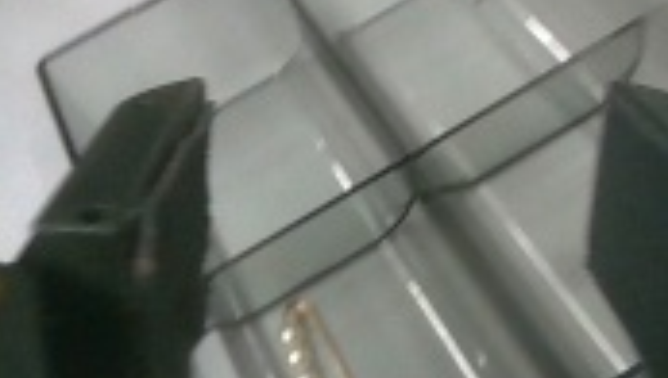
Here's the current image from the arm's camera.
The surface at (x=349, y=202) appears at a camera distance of 7 inches.
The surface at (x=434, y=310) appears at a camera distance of 7 inches.
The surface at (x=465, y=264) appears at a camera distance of 7 inches.
